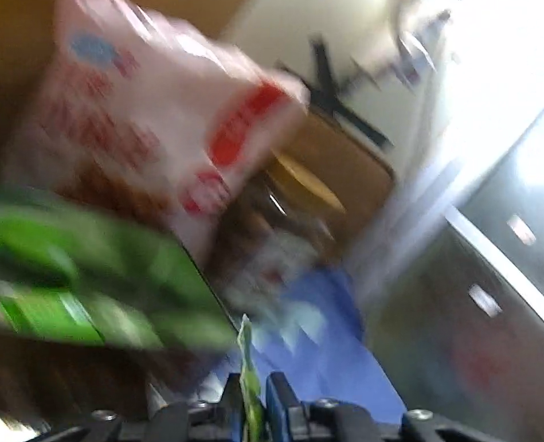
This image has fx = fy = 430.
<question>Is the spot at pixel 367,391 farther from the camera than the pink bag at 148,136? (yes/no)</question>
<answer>Yes.</answer>
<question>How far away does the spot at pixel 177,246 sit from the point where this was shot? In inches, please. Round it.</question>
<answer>13 in.</answer>
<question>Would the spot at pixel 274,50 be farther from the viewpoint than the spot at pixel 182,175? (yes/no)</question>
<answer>Yes.</answer>
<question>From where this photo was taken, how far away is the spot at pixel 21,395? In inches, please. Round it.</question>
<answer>7 in.</answer>
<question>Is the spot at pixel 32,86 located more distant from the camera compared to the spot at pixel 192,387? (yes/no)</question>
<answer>Yes.</answer>
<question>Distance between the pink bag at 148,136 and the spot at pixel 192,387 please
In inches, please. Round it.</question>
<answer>7 in.</answer>
